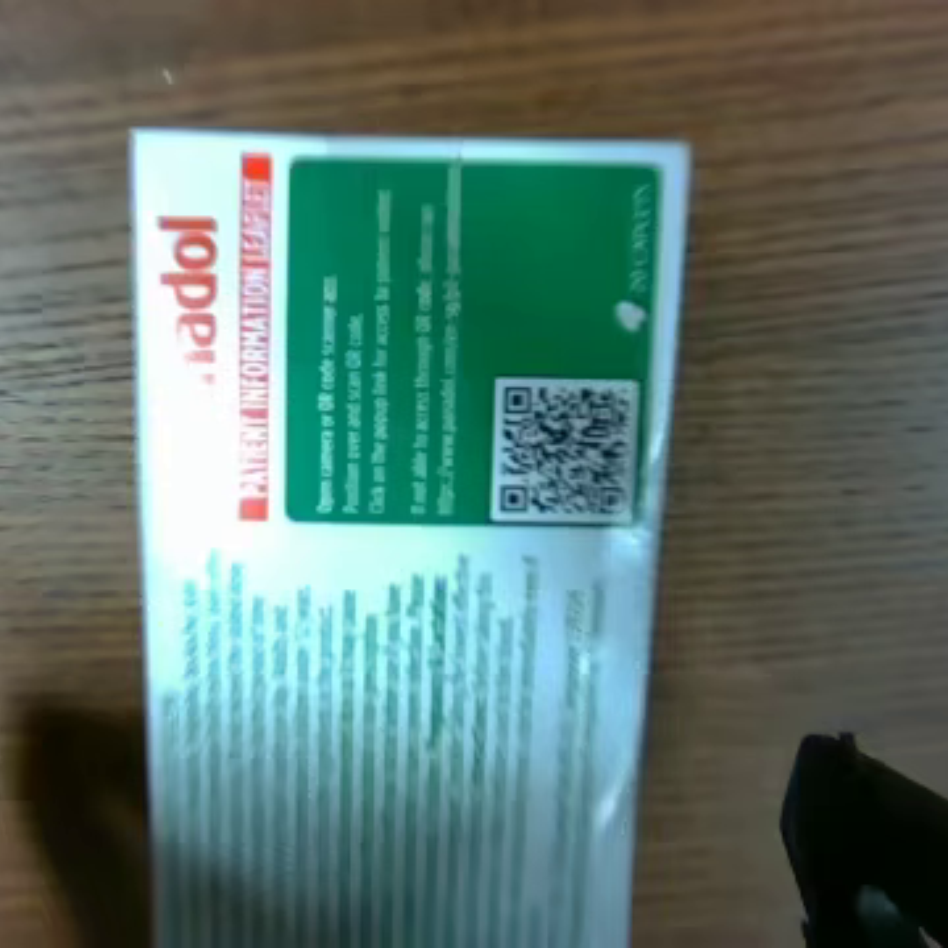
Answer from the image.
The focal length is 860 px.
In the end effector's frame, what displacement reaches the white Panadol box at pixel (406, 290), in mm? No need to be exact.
Travel 3 millimetres to the right, 53 millimetres up and 9 millimetres forward.

